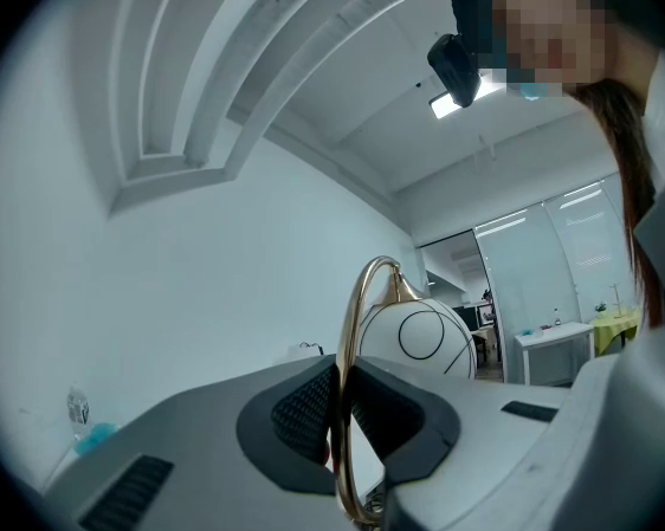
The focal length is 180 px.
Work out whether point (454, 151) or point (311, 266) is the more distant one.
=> point (454, 151)
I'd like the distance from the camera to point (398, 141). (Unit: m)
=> 2.08
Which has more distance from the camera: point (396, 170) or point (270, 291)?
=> point (396, 170)
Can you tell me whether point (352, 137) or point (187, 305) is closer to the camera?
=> point (187, 305)
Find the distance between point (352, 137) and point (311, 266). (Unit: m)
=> 2.00
